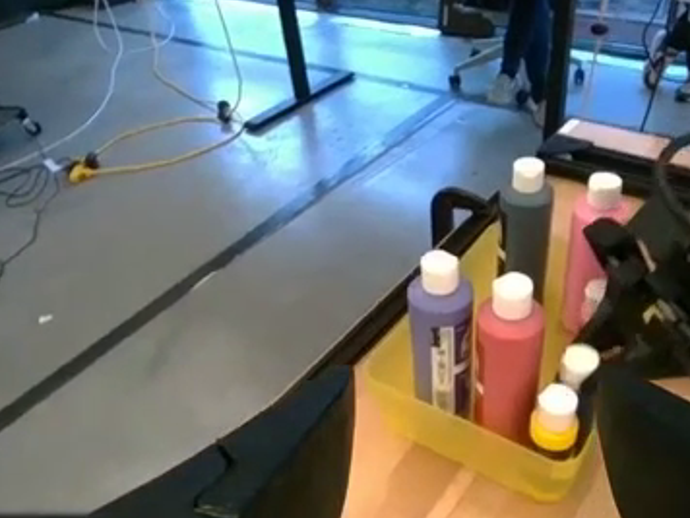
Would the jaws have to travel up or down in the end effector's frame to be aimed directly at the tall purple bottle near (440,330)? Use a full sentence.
In the end effector's frame, pointing straight at the tall purple bottle near (440,330) requires the gripper to move down.

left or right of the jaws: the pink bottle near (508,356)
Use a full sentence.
To center on the pink bottle near (508,356), the arm must translate right.

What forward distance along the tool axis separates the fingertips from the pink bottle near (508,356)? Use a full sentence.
Looking down the gripper's axis, the fingertips are behind the pink bottle near (508,356) by 30.0 centimeters.

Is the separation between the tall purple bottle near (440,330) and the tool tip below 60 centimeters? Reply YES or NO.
YES

